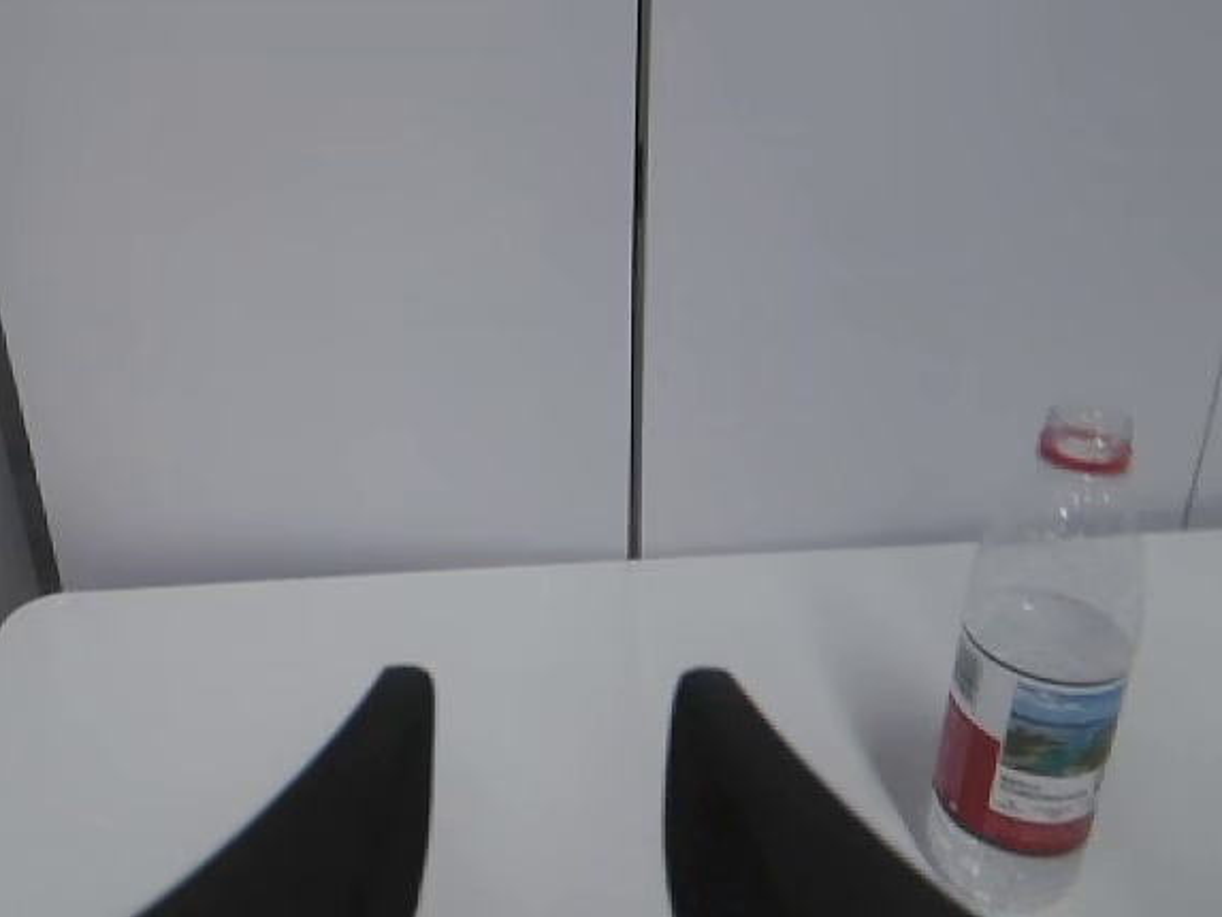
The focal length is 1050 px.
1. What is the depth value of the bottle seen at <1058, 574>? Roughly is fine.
Depth: 40 cm.
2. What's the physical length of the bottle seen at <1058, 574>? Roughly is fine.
I make the bottle seen at <1058, 574> about 21 cm.
